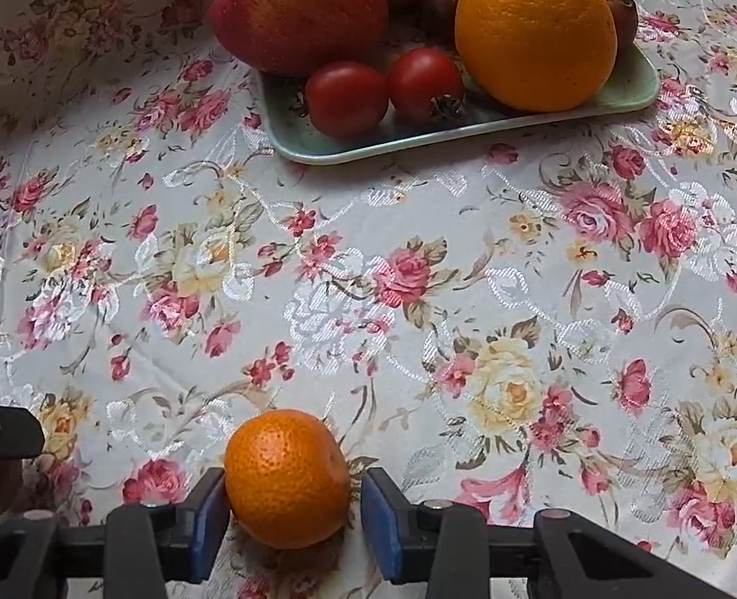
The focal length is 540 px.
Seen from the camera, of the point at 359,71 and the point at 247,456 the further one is the point at 359,71.
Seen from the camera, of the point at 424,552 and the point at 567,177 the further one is the point at 567,177.
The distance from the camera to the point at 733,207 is 0.182 meters.
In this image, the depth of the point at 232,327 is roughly 0.185 meters.
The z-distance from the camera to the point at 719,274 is 0.171 meters.
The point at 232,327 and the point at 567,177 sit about 0.137 meters from each other.
